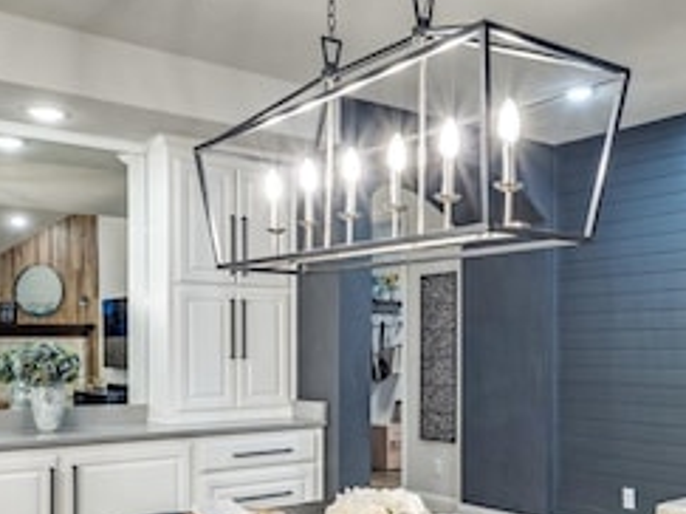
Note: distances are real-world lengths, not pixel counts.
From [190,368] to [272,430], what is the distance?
0.53 m

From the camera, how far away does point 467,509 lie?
6083mm

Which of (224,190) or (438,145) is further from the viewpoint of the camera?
(224,190)

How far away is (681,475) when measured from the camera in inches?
183

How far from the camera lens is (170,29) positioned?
4082 millimetres

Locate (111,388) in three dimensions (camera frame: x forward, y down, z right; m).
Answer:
(4.74, 0.71, -1.19)

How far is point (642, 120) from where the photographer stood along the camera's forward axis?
16.5 ft

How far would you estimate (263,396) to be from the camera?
4844 mm

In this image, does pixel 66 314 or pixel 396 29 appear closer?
pixel 396 29

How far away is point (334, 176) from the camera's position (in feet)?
7.47

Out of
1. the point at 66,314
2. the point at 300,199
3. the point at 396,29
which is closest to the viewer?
the point at 300,199

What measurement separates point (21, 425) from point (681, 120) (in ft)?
12.9

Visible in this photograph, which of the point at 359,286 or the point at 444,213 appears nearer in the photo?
the point at 444,213

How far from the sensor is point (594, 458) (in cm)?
522

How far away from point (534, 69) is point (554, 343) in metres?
2.07

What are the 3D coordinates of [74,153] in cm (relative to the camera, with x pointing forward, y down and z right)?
(483, -50, -134)

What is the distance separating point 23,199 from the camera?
478 centimetres

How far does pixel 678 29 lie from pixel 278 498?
3.07 metres

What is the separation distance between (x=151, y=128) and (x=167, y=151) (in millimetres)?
164

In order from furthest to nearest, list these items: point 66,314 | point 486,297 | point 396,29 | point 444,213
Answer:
point 486,297
point 66,314
point 396,29
point 444,213

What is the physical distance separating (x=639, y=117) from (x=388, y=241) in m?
3.46

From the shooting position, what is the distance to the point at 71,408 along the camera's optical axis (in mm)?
4579

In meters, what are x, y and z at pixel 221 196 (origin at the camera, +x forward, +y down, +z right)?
(4.79, -0.30, -0.61)
